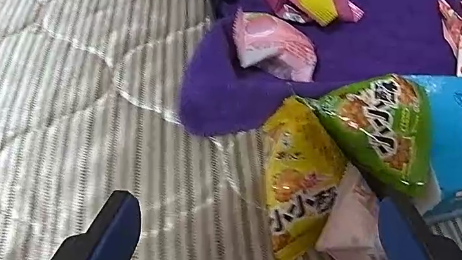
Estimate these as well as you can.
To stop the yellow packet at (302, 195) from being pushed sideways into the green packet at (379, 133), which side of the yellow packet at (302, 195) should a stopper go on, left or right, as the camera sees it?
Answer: right
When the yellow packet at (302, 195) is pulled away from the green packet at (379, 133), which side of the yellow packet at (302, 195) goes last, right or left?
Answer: right
